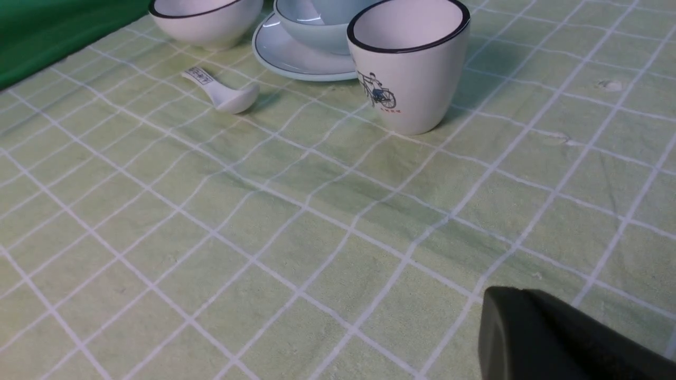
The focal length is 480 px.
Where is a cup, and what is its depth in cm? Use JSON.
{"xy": [407, 33], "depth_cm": 33.8}
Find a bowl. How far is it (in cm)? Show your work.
Position in the image: (207, 24)
Opposite edges: (157, 25), (251, 25)
Apparent size = 251 - 157 = 94 px
Real size ≈ 8.7 cm
Depth = focal length · real size / apparent size = 480 · 8.7 / 94 = 44.4 cm
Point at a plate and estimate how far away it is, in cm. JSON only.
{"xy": [292, 59], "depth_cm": 43.3}
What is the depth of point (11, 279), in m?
0.310
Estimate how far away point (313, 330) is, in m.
0.246
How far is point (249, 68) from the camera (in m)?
0.453
